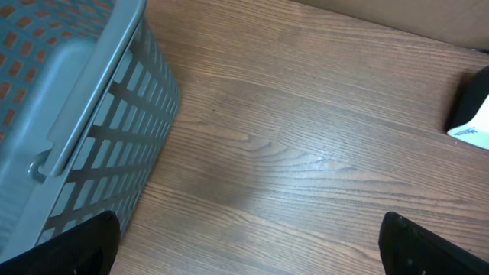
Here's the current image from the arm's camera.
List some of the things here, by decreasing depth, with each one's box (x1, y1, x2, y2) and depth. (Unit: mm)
- black and white object: [448, 66, 489, 150]; 368 mm
- blue plastic basket: [0, 0, 180, 262]; 150 mm

